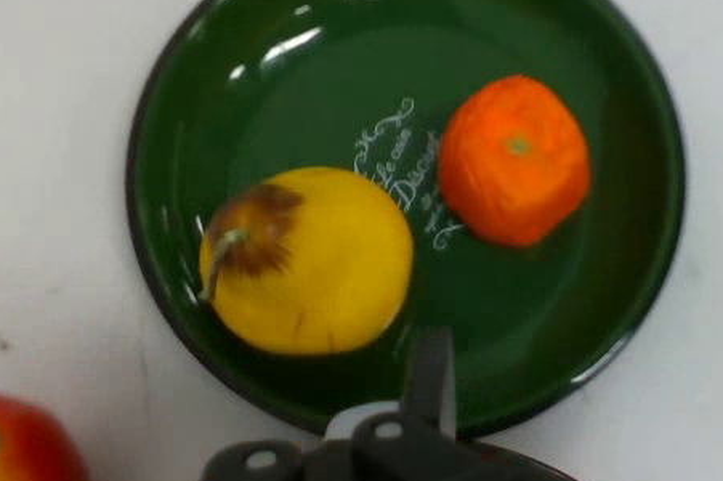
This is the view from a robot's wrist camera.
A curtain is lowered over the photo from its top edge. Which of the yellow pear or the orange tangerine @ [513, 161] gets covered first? the orange tangerine
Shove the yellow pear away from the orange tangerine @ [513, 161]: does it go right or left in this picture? left
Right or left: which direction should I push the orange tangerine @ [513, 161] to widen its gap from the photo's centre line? right
